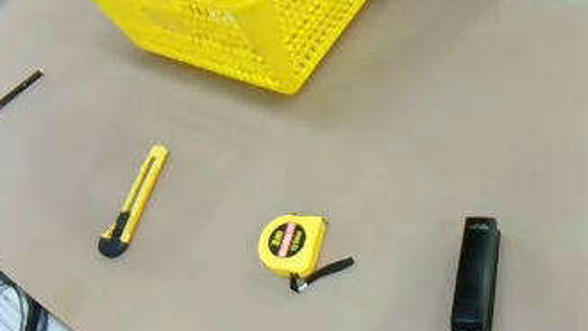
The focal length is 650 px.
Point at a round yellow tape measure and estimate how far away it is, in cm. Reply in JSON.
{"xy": [290, 242], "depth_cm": 61.4}
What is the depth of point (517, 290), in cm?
56.5
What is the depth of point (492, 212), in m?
0.612
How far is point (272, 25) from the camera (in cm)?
62.1
